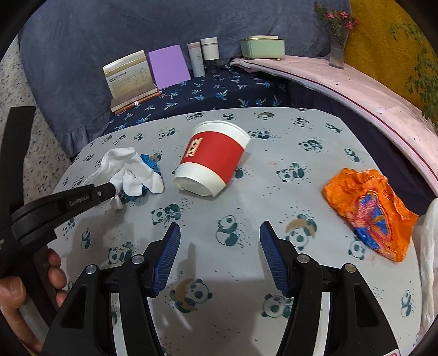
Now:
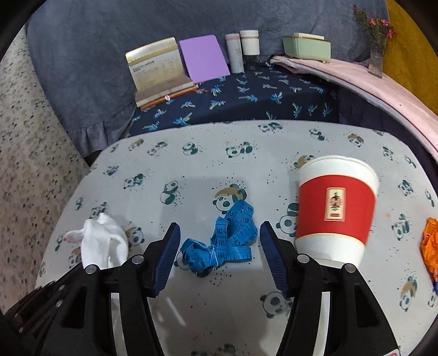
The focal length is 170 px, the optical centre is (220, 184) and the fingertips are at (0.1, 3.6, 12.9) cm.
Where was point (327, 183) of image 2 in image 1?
[194, 138]
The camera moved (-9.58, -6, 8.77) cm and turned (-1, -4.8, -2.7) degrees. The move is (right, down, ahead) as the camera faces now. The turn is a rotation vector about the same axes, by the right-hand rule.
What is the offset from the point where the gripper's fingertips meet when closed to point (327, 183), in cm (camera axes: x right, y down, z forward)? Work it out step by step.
Same point in image 1: (194, 138)
Lens distortion: too large to triangulate
Depth ≈ 11.4 cm
Right of the camera ≈ 8.4 cm
Down from the camera ≈ -0.1 cm
From the fingertips = (right, down, depth) - fingertips = (8.4, -0.1, 11.4) - (0.1, 3.6, 12.9) = (8.3, -3.7, -1.5) cm
Would closing now pinch that exact spot? no
